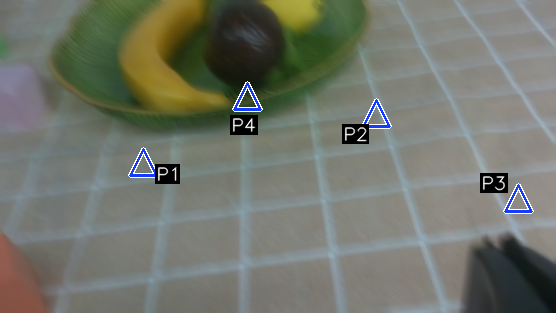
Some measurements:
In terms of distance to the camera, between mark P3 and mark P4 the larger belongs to mark P4.
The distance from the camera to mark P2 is 354 millimeters.
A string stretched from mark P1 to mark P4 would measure 91 millimeters.
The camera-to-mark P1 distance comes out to 352 millimeters.
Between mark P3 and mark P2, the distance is 114 millimeters.
